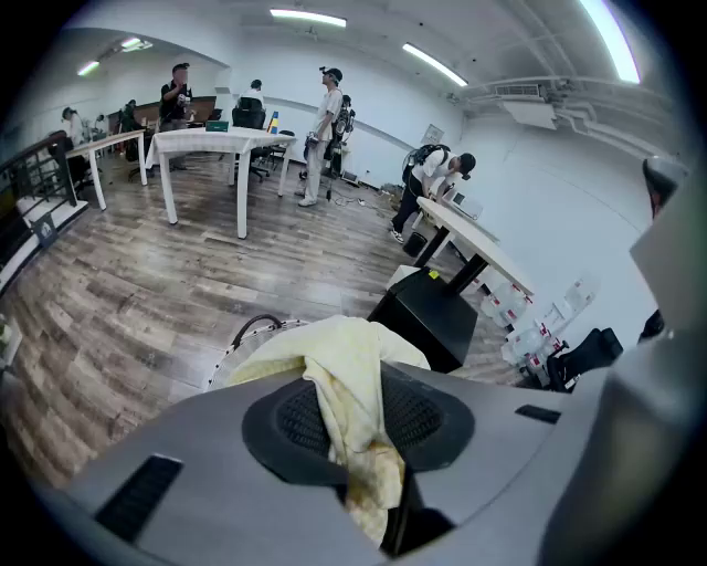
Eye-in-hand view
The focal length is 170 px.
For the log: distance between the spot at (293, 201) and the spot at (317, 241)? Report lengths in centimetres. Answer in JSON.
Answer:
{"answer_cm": 98}
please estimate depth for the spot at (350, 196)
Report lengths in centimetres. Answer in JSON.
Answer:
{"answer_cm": 328}
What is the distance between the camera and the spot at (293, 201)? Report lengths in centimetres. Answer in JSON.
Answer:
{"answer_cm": 213}
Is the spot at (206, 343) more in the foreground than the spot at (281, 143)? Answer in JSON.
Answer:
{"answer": true}
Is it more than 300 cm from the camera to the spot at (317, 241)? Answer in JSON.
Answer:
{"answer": false}
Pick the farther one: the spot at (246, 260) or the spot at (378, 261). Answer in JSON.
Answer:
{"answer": "spot at (378, 261)"}
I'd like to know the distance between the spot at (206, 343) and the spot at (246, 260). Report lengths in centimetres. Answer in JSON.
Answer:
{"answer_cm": 67}
